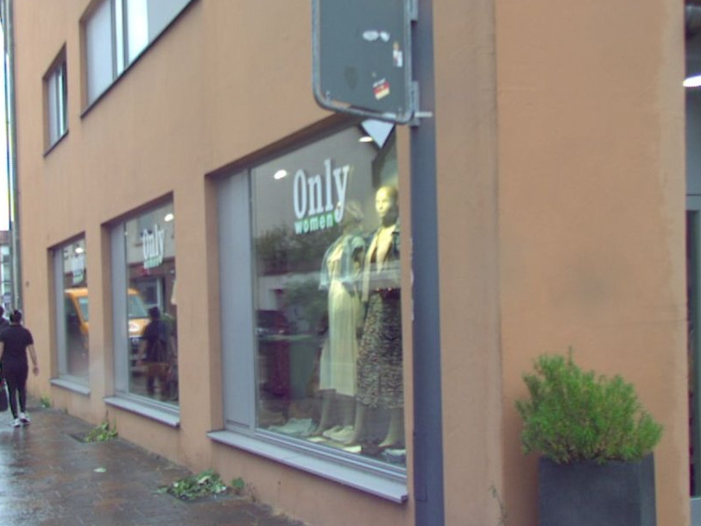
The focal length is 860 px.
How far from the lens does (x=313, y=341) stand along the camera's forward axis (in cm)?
755

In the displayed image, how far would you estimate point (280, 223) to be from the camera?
706 cm

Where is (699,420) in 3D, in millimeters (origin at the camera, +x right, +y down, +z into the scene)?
(1667, 761, 4622)

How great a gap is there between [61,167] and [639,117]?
10.1 metres

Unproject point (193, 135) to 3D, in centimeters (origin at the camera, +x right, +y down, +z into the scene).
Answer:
(-141, -113, 773)

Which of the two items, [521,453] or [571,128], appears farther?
[571,128]

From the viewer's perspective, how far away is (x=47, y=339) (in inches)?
562

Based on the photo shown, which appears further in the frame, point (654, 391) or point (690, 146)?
point (690, 146)

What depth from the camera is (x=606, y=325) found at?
441 centimetres

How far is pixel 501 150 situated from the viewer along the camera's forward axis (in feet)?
13.8

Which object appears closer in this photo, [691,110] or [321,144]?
[691,110]

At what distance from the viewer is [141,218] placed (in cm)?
972

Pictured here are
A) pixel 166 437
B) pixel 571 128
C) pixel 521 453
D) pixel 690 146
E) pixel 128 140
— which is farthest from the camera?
pixel 128 140

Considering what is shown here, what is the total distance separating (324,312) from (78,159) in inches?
231

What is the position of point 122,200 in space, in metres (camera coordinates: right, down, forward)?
(-2.68, -0.72, 9.91)

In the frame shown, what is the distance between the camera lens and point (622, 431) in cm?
377

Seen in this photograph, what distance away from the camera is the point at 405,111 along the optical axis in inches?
174

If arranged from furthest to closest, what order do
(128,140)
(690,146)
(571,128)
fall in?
1. (128,140)
2. (690,146)
3. (571,128)

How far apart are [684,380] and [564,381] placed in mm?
786

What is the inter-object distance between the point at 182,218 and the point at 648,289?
14.9ft

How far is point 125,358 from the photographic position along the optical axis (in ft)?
34.0

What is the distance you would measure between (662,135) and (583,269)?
0.80 meters

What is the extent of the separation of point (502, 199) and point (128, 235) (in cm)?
698
